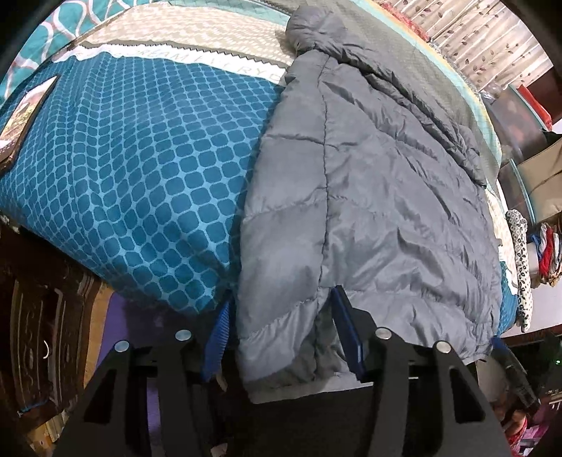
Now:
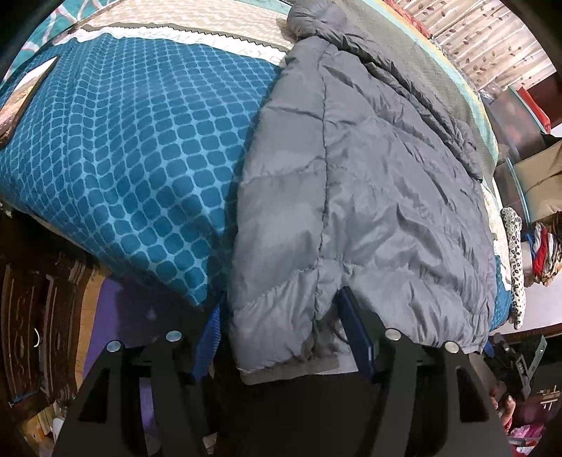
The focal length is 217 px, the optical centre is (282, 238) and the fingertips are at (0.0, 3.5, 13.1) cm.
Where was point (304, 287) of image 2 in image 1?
[305, 316]
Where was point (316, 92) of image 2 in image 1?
[316, 114]
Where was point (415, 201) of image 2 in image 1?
[416, 223]
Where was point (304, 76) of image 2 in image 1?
[303, 97]
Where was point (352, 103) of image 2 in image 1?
[353, 122]
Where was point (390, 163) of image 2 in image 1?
[391, 183]
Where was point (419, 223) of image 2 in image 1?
[420, 244]
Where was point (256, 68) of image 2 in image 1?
[256, 88]
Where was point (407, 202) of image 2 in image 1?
[408, 224]
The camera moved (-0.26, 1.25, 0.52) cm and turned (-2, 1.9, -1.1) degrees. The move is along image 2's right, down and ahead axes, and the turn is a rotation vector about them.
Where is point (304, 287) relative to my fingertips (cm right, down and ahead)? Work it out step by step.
Same point in image 1: (305, 316)
Lens distortion: too large to triangulate
Depth ≈ 10.0 cm
Right of the camera = (x - centre x) × depth / focal length = (304 - 282) × 10.0 / 217 = 1.0 cm
Down from the camera = (y - centre y) × depth / focal length = (287 - 238) × 10.0 / 217 = 2.3 cm
From the fingertips = (right, down, depth) - fingertips = (1.0, 2.3, 10.0) - (0.0, 3.5, 13.1) = (1.0, -1.2, -3.1) cm
Between the fingers? no
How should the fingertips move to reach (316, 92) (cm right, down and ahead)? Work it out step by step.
Same point in image 1: (316, 114)
Lens distortion: too large to triangulate
Depth ≈ 13.7 cm
Right of the camera ≈ 2.6 cm
Down from the camera ≈ -11.1 cm
From the fingertips = (right, down, depth) - fingertips = (2.6, -11.1, 13.7) - (0.0, 3.5, 13.1) = (2.6, -14.6, 0.6) cm
Between the fingers? no
